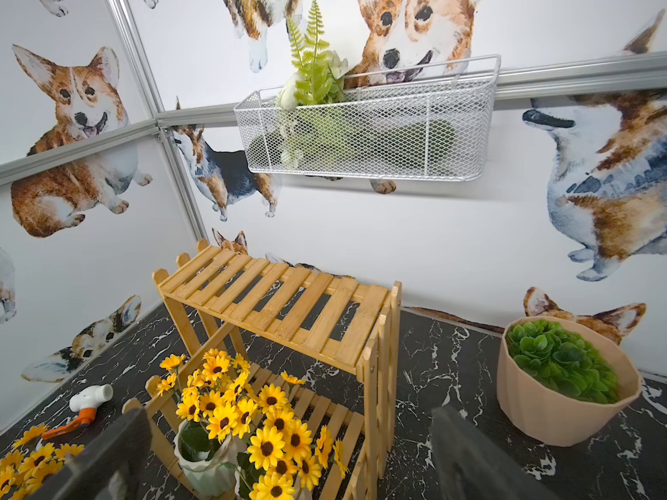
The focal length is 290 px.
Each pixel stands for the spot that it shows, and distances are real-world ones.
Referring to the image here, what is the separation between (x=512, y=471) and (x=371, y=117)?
409mm

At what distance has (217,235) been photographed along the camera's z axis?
3.006 ft

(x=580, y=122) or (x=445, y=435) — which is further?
(x=580, y=122)

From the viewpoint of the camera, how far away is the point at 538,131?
18.50 inches

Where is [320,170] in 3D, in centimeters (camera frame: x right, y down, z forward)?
(-2.6, -12.7, 50.2)

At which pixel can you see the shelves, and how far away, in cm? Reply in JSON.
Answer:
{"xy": [279, 303], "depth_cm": 31.1}

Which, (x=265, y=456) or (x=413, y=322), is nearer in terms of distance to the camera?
(x=265, y=456)

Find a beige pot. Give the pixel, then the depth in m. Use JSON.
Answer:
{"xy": [553, 416], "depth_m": 0.411}

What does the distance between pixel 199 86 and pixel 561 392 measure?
854mm

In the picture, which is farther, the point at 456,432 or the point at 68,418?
the point at 68,418

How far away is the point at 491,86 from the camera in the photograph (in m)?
0.364

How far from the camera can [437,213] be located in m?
0.588

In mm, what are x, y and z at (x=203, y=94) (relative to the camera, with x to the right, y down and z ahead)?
(-320, -354, 672)

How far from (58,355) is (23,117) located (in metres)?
0.499

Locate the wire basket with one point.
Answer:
[372,129]

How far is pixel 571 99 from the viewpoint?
440mm

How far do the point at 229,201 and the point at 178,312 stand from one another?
19.13 inches

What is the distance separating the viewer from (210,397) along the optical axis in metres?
0.353

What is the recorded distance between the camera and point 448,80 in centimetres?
46.9

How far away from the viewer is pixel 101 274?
0.664m
